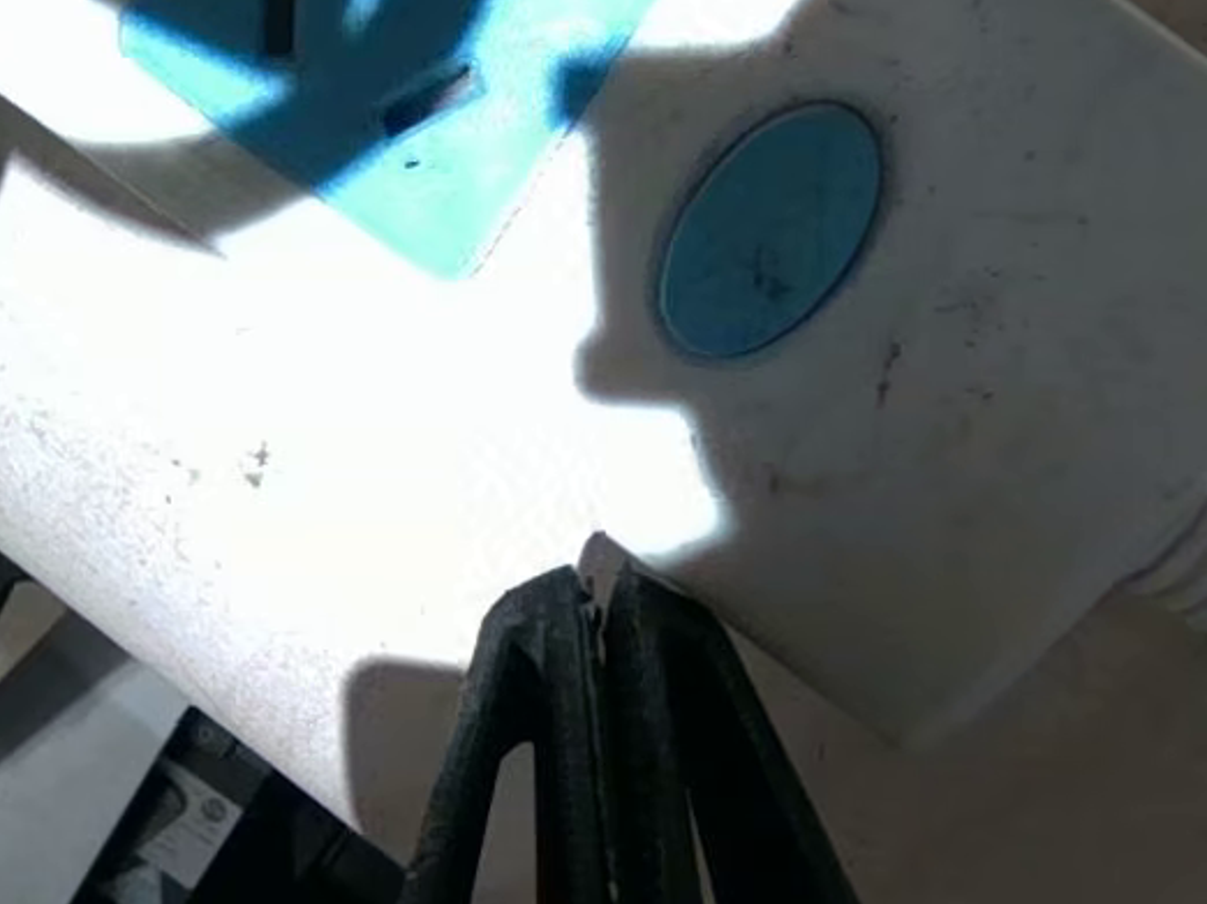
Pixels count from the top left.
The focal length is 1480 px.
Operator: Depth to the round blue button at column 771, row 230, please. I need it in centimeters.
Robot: That's 11.3 centimeters.
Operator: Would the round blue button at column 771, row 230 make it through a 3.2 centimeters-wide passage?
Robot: yes
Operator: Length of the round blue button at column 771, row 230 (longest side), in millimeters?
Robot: Somewhere around 21 millimeters.
